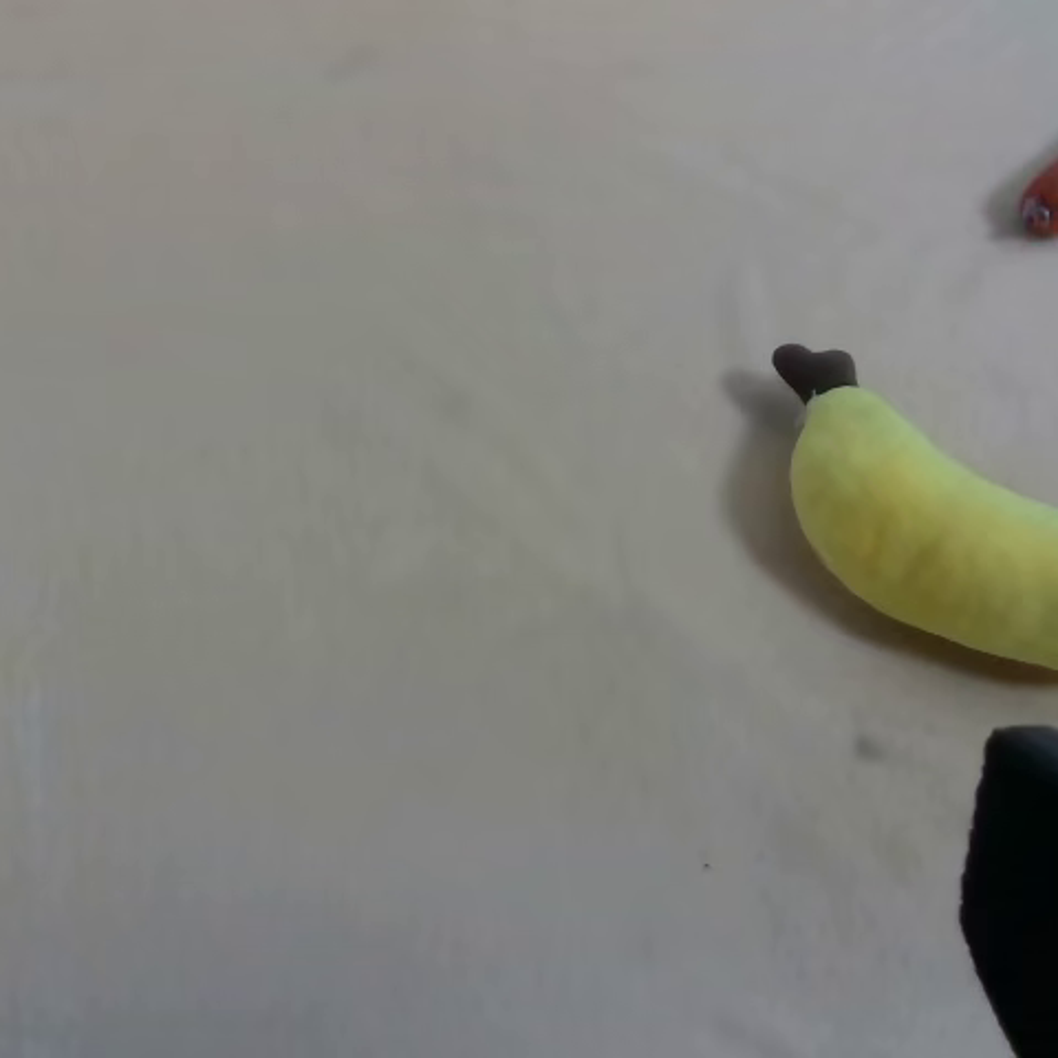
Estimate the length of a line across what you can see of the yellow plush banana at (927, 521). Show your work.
Real span ≈ 5.0 cm
Edges: (871, 606), (965, 465)
Span in the image = √((965 - 871)² + (606 - 465)²) = 169 px
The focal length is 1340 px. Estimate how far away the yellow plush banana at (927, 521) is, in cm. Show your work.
Distance from the camera = focal length × real span / span in the image = 1340 × 5.0 / 169 = 39.6 cm
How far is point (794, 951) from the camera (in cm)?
36.3
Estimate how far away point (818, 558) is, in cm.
43.7
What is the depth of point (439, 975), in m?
0.355
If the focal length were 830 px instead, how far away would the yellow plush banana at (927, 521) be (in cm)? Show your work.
Distance from the camera = focal length × real span / span in the image = 830 × 5.0 / 169 = 24.6 cm
